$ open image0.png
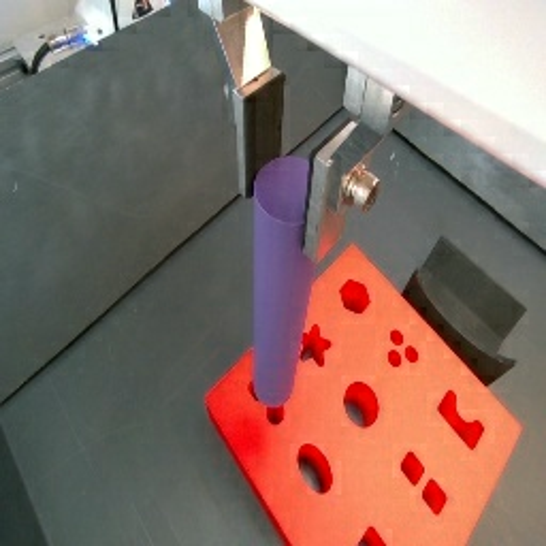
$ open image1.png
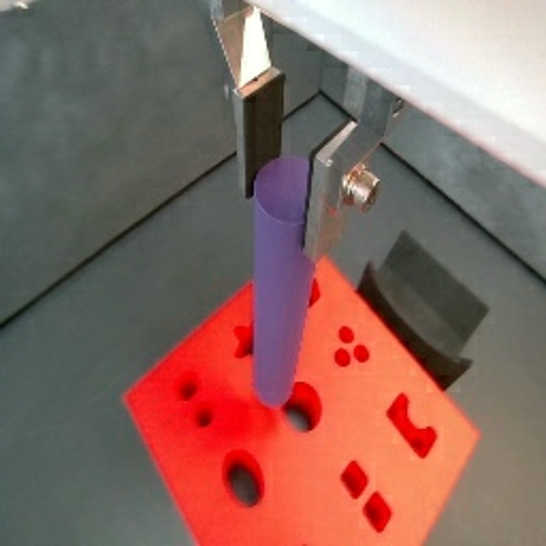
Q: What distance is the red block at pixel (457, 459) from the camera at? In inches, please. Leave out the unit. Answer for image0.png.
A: 12.5
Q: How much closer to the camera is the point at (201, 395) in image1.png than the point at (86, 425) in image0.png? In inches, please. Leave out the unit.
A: 2.5
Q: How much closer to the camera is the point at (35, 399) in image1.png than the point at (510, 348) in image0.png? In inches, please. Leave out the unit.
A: 3.4
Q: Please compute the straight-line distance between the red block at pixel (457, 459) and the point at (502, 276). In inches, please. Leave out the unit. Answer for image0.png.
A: 9.6
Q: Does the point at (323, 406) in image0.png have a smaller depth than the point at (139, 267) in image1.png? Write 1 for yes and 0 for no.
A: 1
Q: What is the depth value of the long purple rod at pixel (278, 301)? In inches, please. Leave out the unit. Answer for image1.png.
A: 7.2
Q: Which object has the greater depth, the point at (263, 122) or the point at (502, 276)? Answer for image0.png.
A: point at (502, 276)
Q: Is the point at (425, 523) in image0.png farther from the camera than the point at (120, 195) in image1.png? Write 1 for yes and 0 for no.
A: 0
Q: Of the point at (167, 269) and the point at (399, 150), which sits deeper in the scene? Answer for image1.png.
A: point at (399, 150)
